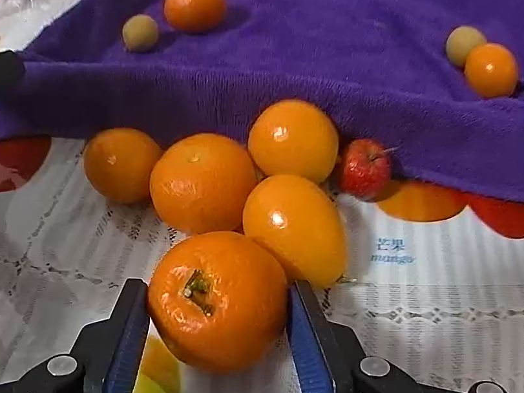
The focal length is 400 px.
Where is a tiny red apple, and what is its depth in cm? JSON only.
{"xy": [364, 167], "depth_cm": 14.3}
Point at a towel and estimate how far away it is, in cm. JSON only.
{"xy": [338, 41], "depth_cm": 22.5}
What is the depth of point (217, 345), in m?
0.10
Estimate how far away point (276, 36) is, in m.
0.23
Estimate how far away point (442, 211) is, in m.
0.15
